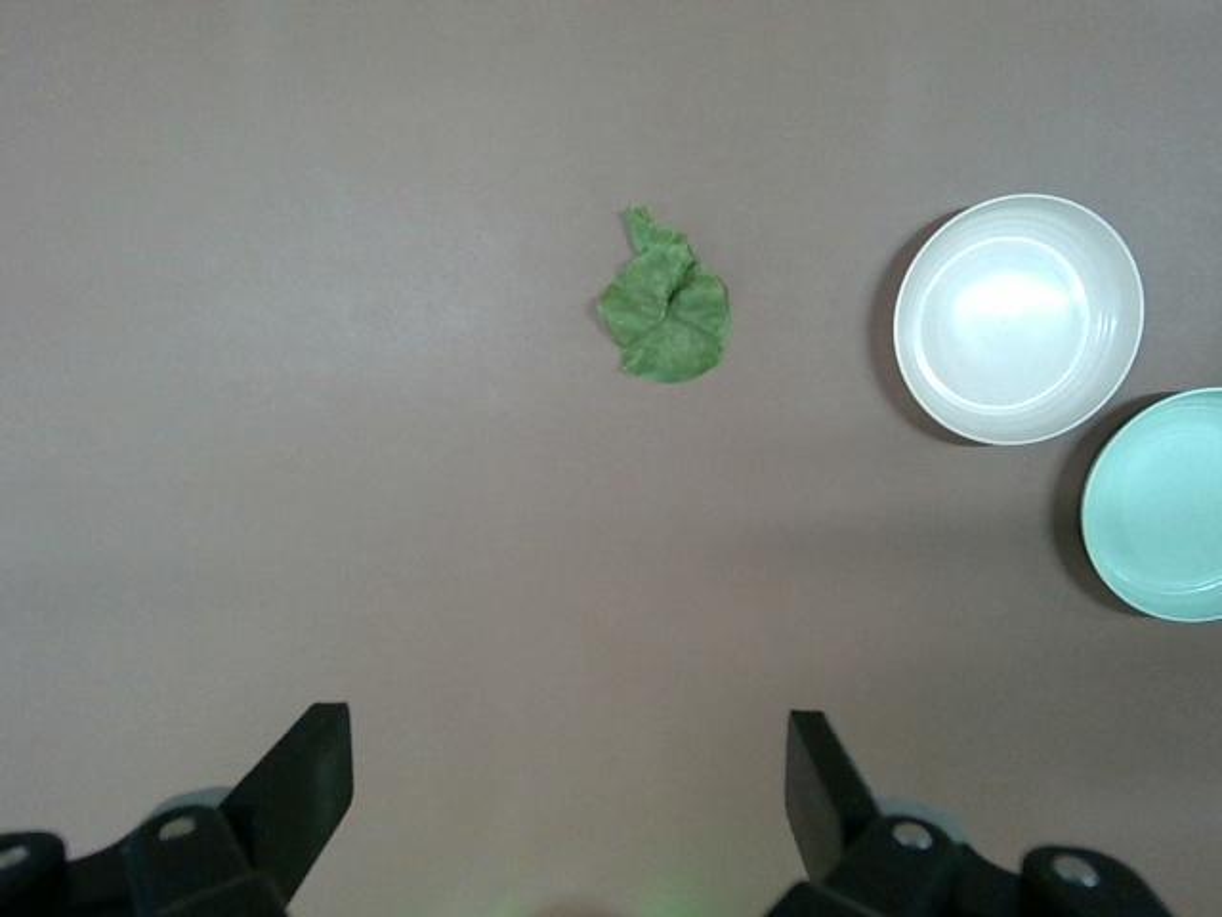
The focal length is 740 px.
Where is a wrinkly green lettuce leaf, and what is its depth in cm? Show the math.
Location: (663, 306)
Edges: (646, 378), (686, 242)
Apparent span = √((686 − 646)² + (378 − 242)²) = 142 px
Real span ≈ 11.4 cm
Depth = focal length × real span ÷ apparent span = 740 × 11.4 ÷ 142 = 59.4 cm
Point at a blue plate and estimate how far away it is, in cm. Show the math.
Location: (1152, 501)
Edges: (1152, 407), (1152, 614)
Apparent span = 614 − 407 = 207 px
Real span ≈ 17.5 cm
Depth = focal length × real span ÷ apparent span = 740 × 17.5 ÷ 207 = 62.6 cm
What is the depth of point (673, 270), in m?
0.596
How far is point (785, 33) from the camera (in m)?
0.583
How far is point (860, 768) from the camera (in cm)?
67.4
